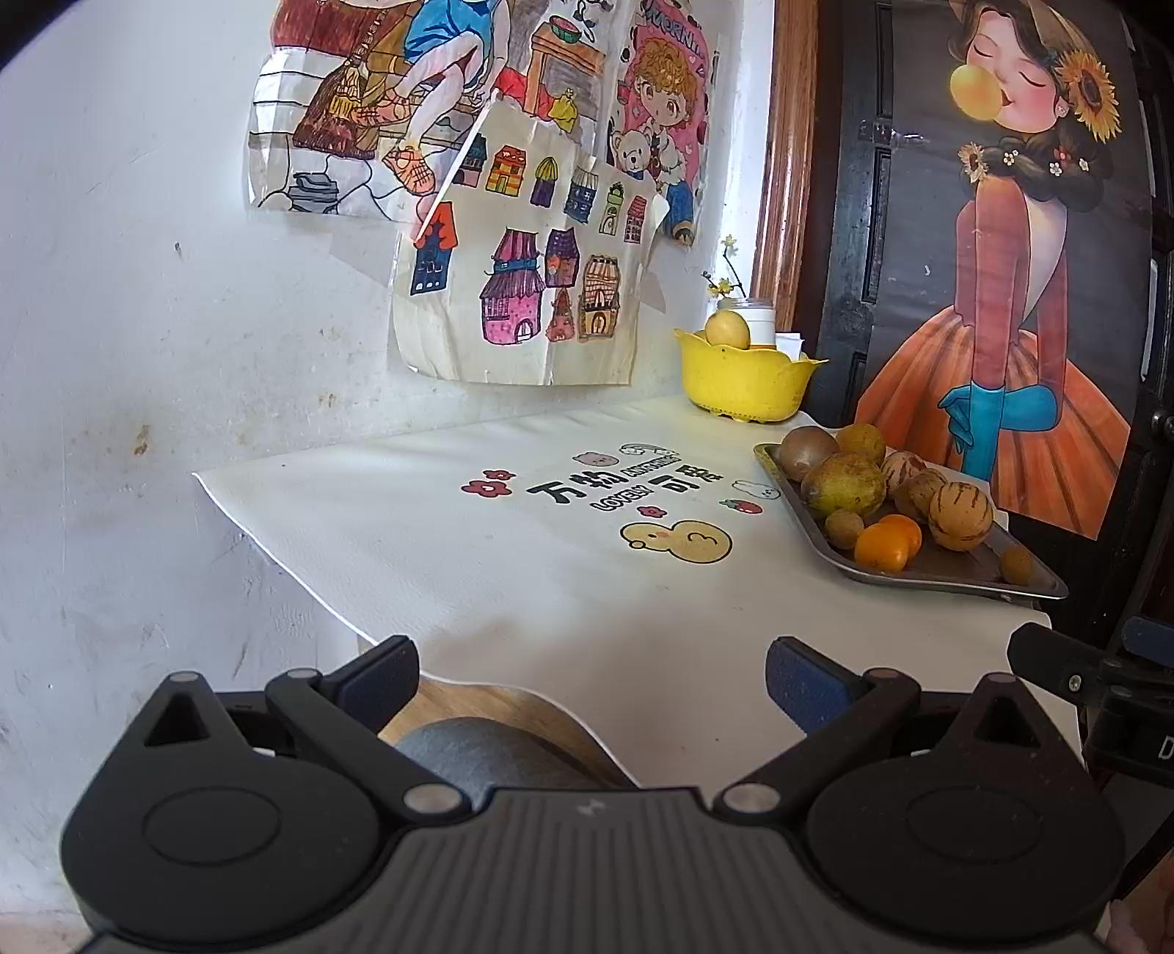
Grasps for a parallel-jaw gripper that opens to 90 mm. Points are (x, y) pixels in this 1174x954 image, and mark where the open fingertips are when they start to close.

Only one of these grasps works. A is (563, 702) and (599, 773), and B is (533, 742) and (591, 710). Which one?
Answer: B

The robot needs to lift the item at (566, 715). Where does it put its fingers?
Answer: [[531, 740], [583, 702]]

